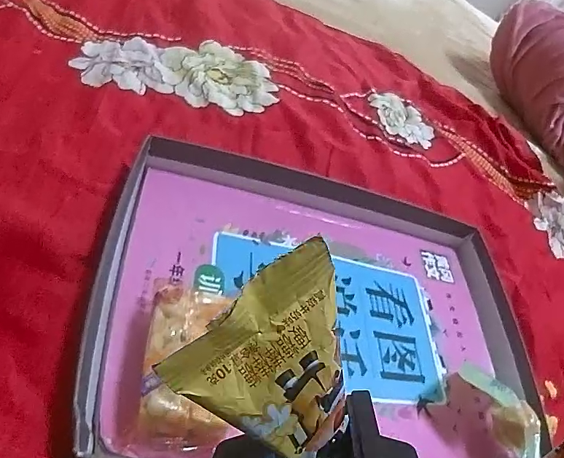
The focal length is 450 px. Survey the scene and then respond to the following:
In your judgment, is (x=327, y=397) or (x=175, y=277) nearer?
(x=327, y=397)

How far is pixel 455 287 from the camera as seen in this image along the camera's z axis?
368mm

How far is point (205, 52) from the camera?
45.4 cm

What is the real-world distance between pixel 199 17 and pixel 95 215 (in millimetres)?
332

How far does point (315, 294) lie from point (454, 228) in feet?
1.12

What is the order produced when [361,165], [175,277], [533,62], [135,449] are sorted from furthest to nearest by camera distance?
[533,62] → [361,165] → [175,277] → [135,449]

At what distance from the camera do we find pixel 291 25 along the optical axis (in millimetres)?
573

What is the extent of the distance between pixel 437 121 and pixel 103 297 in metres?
0.49

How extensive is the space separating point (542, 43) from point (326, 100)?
52.7cm

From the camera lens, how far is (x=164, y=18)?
0.47m

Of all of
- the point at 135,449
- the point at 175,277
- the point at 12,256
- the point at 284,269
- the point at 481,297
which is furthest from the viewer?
the point at 481,297

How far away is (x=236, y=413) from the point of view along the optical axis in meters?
0.08

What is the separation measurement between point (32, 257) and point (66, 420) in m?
0.10

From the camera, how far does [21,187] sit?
256 mm

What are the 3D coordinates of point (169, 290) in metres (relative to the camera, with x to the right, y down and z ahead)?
(-0.060, 0.031, 0.232)

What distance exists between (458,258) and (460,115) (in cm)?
27.0

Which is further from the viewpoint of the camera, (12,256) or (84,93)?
(84,93)

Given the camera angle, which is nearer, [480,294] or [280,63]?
[480,294]

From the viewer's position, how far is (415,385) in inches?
11.13

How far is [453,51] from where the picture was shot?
2.924 ft

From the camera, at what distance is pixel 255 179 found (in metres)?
0.34

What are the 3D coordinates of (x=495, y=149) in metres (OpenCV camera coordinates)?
(0.282, -0.114, 0.552)

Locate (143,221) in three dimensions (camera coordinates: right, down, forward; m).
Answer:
(-0.093, -0.006, 0.291)
